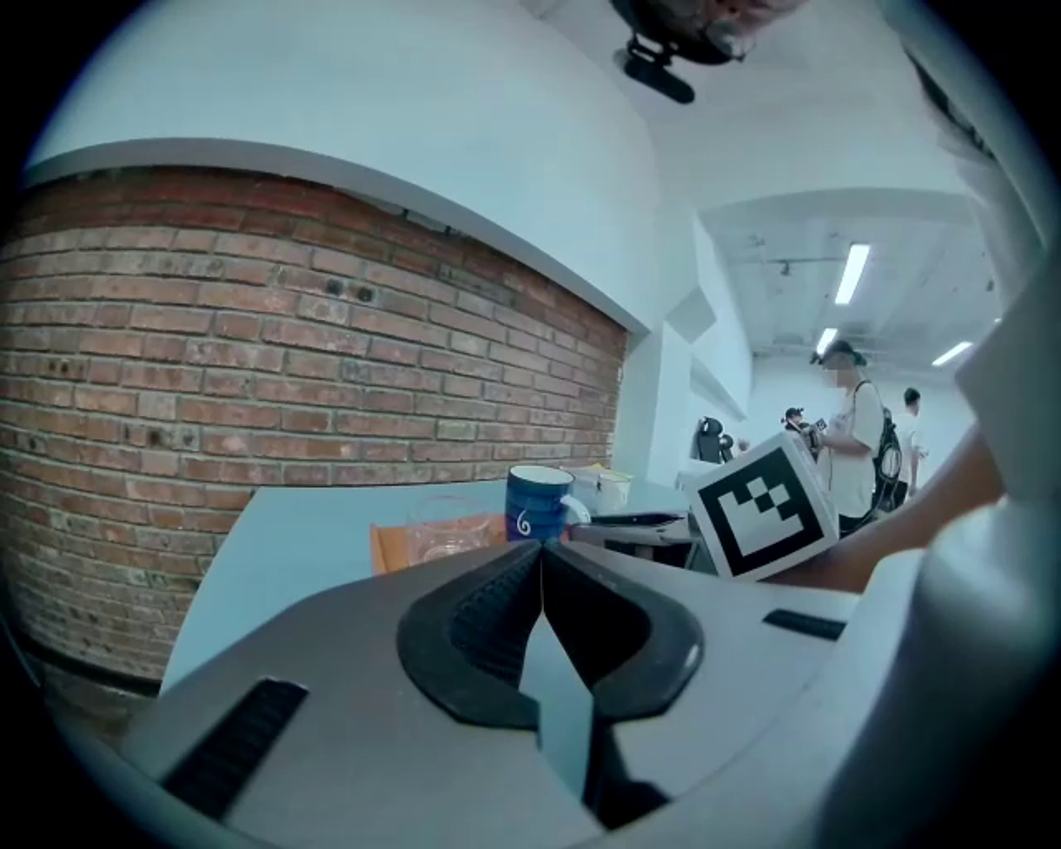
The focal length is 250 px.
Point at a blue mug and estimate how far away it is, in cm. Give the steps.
Location: (539, 503)
Endpoints: (506, 503), (581, 503)
Size in the image = 581 - 506 = 75 px
Actual size ≈ 7.8 cm
Depth = focal length × actual size / size in the image = 250 × 7.8 / 75 = 26.0 cm
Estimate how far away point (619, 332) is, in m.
1.091
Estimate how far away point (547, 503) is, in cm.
24.6
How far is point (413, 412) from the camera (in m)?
0.571
